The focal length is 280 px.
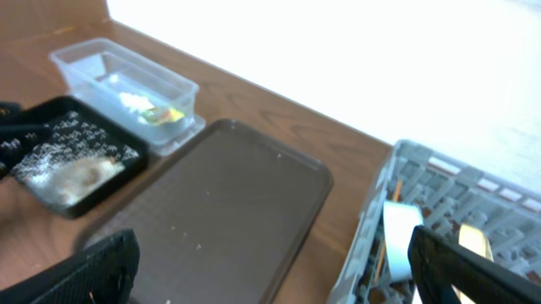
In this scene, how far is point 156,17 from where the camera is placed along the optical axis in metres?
0.856

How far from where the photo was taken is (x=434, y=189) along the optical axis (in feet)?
1.842

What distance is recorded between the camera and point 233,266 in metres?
0.422

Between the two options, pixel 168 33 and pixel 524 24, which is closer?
pixel 524 24

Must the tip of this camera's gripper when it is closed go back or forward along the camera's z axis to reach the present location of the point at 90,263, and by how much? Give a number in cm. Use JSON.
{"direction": "back", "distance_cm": 2.4}

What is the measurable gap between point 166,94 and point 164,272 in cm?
41.3

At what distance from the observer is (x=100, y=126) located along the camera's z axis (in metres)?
0.584

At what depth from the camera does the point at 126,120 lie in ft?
1.837

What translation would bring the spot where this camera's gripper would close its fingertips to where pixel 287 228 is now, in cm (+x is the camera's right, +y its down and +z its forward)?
(3.5, 10.2, 38.6)

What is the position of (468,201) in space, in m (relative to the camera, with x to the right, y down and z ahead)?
(0.393, 0.100, 0.532)

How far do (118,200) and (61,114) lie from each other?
28.2 centimetres

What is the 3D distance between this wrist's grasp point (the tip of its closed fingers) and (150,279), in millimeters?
374

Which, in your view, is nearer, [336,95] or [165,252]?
[165,252]

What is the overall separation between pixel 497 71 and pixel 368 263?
1.383 feet

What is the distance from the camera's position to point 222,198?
505mm

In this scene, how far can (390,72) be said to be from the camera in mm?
593

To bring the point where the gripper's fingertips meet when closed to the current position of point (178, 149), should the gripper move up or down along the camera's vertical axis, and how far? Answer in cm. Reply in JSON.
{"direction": "up", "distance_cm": 3.6}

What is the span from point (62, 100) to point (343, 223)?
63.5 centimetres

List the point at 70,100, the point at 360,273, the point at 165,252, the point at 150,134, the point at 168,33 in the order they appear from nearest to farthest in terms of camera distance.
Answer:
the point at 360,273, the point at 165,252, the point at 150,134, the point at 70,100, the point at 168,33

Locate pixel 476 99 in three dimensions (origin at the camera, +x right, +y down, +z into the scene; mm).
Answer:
(413, -102, 538)

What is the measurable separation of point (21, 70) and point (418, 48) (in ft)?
3.079

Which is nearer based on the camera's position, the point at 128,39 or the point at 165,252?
the point at 165,252

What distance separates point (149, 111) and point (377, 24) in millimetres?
481

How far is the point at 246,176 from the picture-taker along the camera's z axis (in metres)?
0.551

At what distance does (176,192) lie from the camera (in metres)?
0.501

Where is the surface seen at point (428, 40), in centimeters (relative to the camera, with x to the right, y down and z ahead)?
(31.1, -21.4, 52.5)

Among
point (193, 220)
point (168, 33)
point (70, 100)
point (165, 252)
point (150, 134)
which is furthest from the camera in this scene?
point (168, 33)
